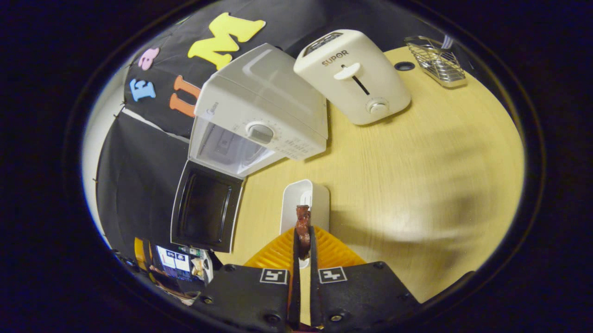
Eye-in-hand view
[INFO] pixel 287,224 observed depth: 9.3 in
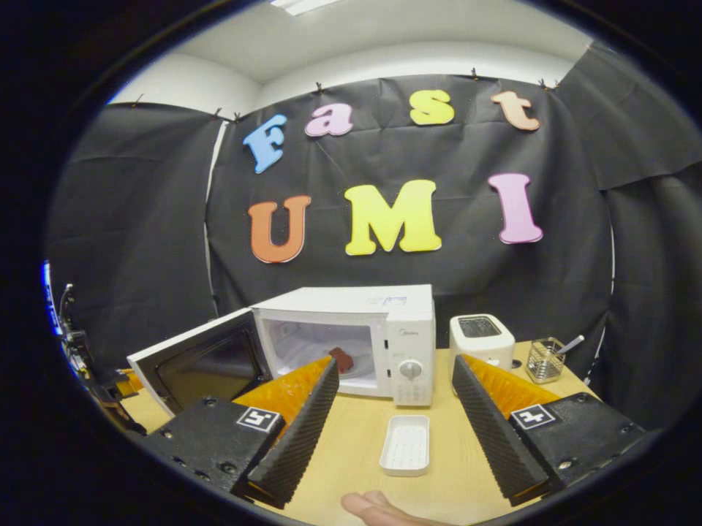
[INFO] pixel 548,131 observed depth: 22.9 in
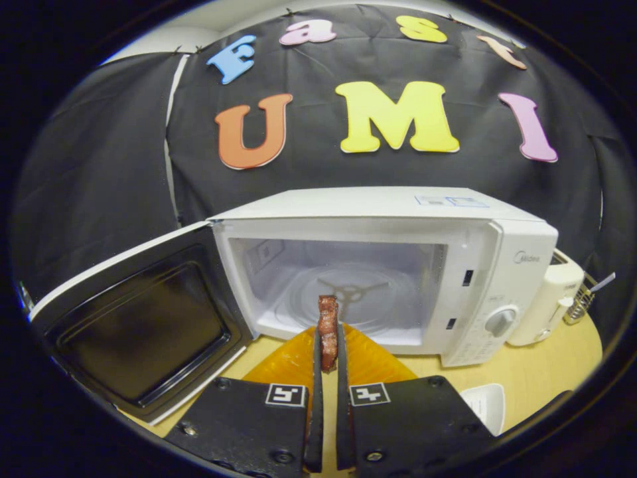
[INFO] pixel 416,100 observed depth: 18.6 in
